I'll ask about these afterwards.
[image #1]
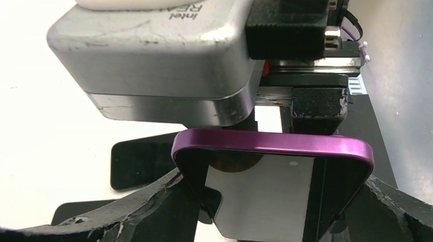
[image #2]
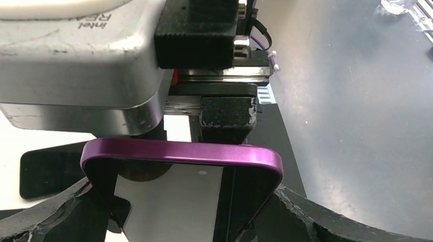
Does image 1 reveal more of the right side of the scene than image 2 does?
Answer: No
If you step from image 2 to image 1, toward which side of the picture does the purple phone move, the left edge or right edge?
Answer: Right edge
